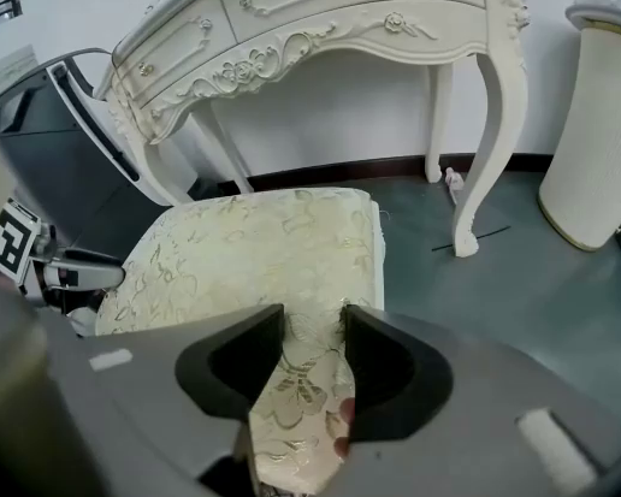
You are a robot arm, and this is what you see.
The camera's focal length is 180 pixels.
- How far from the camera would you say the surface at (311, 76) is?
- About 47.6 centimetres
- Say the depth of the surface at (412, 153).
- About 65.1 centimetres
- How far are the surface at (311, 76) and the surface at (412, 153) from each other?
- About 51.9 centimetres
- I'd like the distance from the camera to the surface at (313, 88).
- About 51.4 centimetres
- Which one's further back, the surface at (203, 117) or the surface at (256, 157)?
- The surface at (256, 157)
